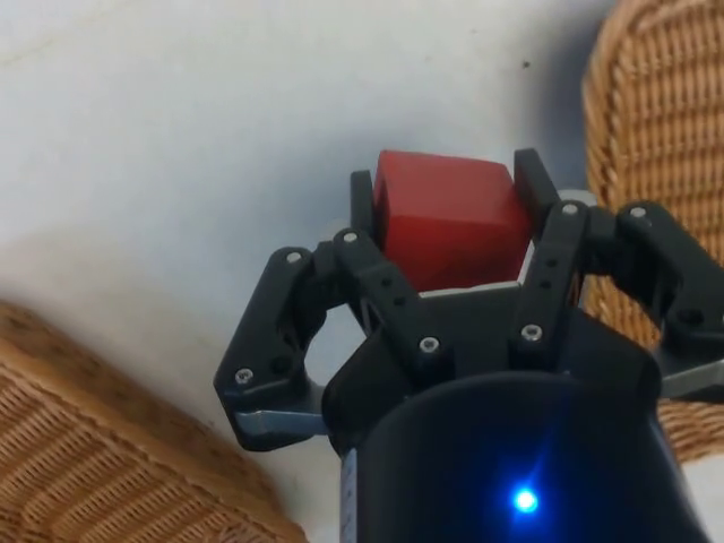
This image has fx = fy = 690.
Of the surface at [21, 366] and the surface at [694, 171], the surface at [694, 171] is lower.
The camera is 0.32 m above the tabletop.
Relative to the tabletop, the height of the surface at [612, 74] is 0.07 m.
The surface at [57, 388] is 0.06 m above the tabletop.
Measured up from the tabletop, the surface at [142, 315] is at 0.00 m.
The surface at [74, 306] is 0.00 m above the tabletop.
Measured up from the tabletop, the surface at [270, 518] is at 0.06 m.
